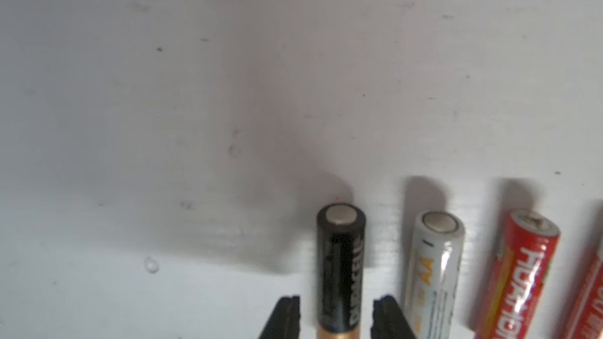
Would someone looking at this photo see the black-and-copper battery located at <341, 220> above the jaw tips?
Yes.
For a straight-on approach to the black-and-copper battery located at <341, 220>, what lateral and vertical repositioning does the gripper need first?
Shift it 1 mm right and 25 mm up.
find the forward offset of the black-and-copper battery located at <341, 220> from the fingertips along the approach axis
About 7 mm.
